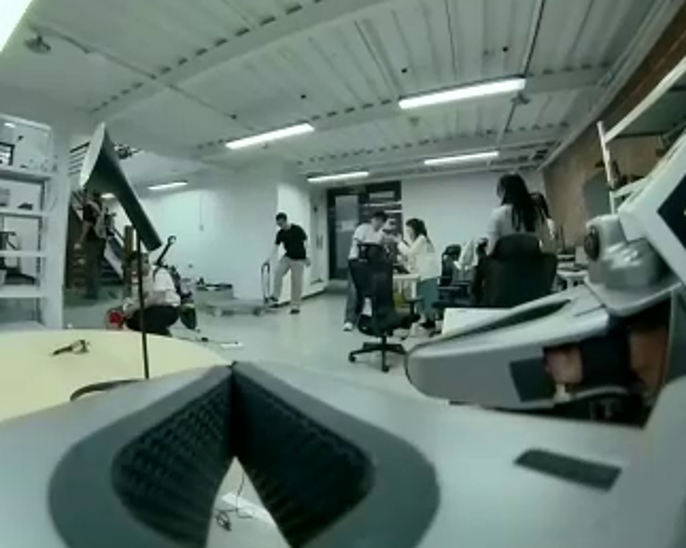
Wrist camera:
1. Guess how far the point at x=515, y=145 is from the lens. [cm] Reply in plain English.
The point at x=515, y=145 sits 557.8 cm from the camera.
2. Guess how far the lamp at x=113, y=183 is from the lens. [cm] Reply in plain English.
The lamp at x=113, y=183 sits 57.8 cm from the camera.
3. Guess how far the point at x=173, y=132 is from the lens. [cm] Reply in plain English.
The point at x=173, y=132 sits 419.1 cm from the camera.
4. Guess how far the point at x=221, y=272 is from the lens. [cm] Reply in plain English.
The point at x=221, y=272 sits 552.4 cm from the camera.
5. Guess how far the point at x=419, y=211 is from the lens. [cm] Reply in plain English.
The point at x=419, y=211 sits 613.0 cm from the camera.
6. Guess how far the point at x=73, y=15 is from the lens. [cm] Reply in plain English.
The point at x=73, y=15 sits 135.0 cm from the camera.
